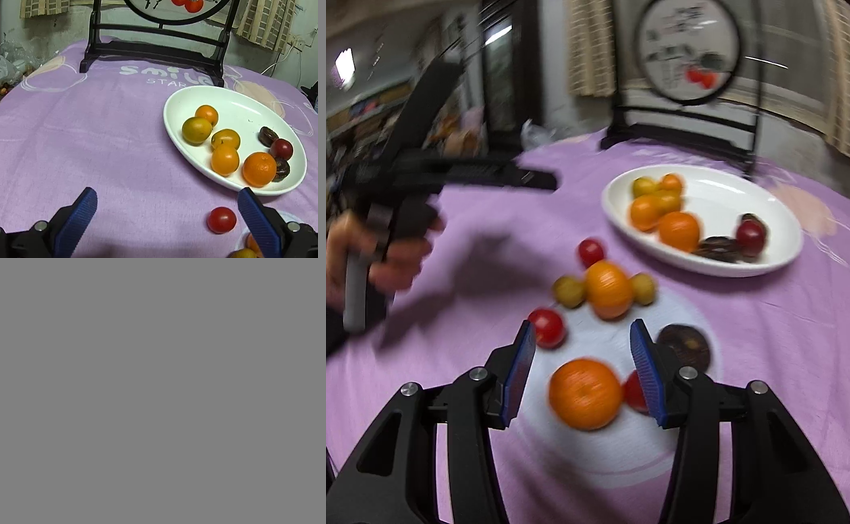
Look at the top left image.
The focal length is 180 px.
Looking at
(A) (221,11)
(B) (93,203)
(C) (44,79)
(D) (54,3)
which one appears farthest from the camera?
(A) (221,11)

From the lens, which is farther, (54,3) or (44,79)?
(54,3)

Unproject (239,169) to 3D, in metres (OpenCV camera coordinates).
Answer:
(0.112, 0.056, 0.232)

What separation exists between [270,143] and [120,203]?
254 mm

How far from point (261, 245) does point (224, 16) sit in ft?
3.797

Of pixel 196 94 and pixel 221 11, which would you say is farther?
pixel 221 11

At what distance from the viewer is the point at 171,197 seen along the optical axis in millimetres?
189

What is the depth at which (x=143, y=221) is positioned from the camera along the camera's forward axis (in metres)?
0.164

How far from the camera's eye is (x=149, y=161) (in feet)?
0.740

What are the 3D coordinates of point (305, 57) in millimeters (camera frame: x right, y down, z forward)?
(1097, -566, 964)

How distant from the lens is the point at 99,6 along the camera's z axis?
1.207 ft

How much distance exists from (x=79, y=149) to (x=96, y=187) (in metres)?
0.061

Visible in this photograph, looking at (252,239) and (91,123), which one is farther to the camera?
(91,123)

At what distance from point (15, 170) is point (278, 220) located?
0.832 ft

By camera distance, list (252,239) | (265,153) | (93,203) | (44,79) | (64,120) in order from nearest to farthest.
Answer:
(93,203) < (252,239) < (265,153) < (64,120) < (44,79)

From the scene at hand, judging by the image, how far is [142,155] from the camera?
0.231 m

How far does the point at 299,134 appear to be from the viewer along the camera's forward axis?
13.44 inches

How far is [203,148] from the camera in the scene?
256mm

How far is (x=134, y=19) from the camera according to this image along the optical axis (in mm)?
916

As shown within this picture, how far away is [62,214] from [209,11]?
1.457ft

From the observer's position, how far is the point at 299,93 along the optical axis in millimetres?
560

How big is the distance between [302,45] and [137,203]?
4.823 ft

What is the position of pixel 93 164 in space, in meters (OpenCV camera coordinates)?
(-0.077, 0.042, 0.204)
